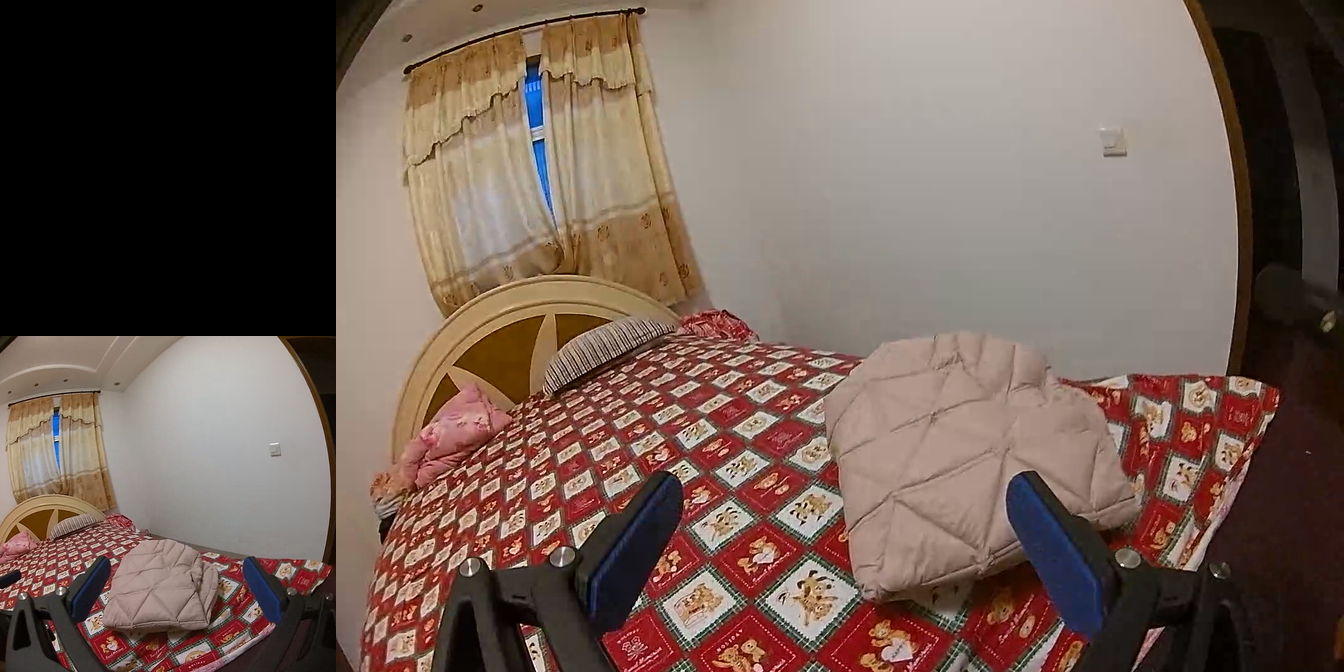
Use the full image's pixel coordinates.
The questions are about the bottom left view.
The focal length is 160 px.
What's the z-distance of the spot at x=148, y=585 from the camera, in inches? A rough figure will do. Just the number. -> 12
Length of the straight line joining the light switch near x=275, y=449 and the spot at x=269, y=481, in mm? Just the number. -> 270
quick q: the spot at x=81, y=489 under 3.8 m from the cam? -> yes
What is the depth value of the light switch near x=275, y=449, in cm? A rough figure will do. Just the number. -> 101
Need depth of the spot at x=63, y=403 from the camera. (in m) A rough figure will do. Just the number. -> 1.53
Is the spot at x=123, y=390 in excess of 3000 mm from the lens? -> no
